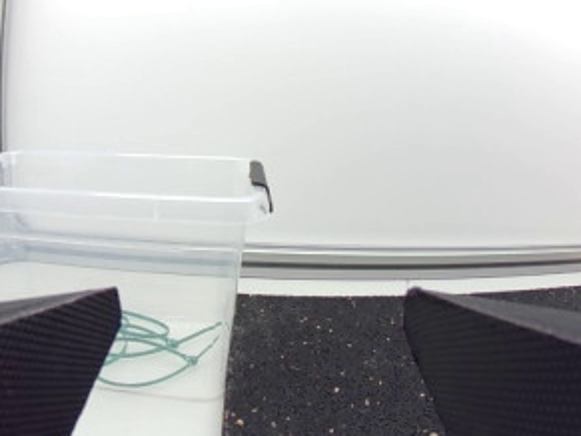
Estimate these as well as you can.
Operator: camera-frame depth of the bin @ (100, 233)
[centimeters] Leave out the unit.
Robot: 28.7
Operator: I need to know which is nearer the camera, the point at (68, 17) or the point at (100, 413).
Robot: point at (100, 413)
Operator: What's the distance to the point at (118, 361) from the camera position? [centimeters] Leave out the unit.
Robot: 37.3
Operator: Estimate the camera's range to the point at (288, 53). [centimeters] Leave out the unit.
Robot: 58.3
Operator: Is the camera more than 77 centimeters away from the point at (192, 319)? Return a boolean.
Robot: False
